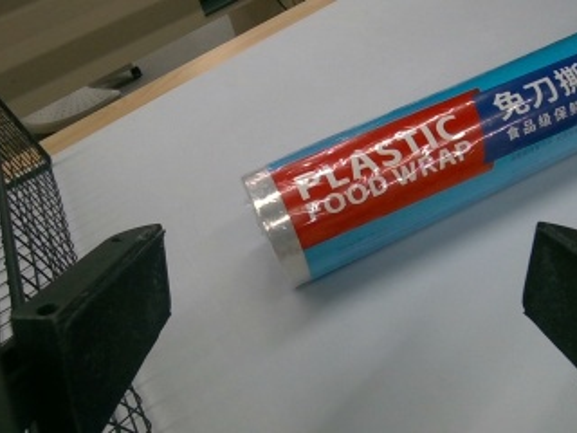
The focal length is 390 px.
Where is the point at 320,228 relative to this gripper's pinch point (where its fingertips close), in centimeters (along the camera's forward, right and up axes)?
(5.9, 0.0, 0.2)

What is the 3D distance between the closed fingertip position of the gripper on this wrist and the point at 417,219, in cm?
8.7

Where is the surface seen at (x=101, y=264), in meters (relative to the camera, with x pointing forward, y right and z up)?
(0.078, -0.037, -0.009)

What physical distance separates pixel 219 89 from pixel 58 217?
7.13 inches

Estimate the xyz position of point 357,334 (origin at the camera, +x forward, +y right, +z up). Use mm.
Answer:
(177, 32, -54)

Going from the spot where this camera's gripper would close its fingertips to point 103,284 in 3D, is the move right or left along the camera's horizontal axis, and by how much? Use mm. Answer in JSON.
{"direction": "left", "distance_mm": 47}

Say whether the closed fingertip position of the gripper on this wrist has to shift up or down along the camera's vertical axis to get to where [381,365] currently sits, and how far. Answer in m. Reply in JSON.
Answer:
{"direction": "down", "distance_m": 0.056}

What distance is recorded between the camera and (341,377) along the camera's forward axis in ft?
0.543

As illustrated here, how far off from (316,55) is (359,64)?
0.174 feet

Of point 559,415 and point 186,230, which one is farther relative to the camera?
point 186,230

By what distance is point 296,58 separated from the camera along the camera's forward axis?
0.382 metres

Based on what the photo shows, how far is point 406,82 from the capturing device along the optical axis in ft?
1.010

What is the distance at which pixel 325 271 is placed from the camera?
0.610 ft

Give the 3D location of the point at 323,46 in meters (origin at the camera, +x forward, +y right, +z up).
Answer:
(0.386, 0.035, 0.169)

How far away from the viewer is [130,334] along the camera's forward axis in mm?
80

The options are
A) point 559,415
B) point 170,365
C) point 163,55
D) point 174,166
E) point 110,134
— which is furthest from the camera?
point 163,55

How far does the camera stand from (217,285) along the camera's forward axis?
0.216 m

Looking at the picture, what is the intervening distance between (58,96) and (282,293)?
1294 mm

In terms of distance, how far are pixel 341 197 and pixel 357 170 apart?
0.015m

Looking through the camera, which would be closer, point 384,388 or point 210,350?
point 384,388

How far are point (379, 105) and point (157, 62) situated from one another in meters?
1.907

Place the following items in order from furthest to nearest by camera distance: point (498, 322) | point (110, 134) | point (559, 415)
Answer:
point (110, 134) → point (498, 322) → point (559, 415)

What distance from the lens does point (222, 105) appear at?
0.353m

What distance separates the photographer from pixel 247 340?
0.189 meters

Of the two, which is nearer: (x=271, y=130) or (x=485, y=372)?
(x=485, y=372)

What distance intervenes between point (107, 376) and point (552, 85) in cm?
21.4

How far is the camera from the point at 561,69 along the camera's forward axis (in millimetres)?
183
